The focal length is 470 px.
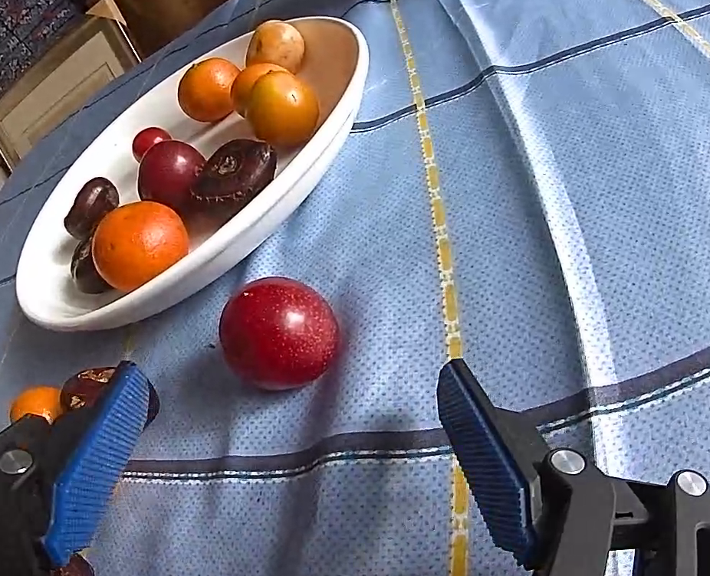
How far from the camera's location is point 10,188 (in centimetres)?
52.9

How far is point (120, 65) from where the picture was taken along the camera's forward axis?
1026 mm

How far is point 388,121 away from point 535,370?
5.92 inches

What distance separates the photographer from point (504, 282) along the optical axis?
150mm

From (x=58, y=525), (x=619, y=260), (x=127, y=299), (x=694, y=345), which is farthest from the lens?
(x=127, y=299)

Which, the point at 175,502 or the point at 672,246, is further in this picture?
the point at 175,502

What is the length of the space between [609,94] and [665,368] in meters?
0.123

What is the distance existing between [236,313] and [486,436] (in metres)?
0.087

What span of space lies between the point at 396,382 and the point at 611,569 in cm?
8.7

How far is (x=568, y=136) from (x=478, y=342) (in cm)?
9.4

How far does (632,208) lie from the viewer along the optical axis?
0.460ft

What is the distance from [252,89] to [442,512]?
20.2 centimetres

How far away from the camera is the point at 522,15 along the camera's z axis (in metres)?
0.232

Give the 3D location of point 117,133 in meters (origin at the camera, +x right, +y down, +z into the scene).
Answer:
(-0.189, -0.122, 0.329)

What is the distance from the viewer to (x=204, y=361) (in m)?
0.187

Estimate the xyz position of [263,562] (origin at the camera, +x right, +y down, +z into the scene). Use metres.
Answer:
(-0.025, 0.086, 0.127)

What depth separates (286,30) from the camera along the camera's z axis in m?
0.264

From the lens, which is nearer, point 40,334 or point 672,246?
point 672,246

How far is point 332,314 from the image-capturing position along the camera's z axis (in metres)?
0.157

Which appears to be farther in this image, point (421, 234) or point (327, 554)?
point (421, 234)

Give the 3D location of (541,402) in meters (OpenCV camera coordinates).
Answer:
(0.053, 0.033, 0.123)

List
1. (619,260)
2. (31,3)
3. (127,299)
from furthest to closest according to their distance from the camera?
(31,3), (127,299), (619,260)

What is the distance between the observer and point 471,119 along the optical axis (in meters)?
0.201
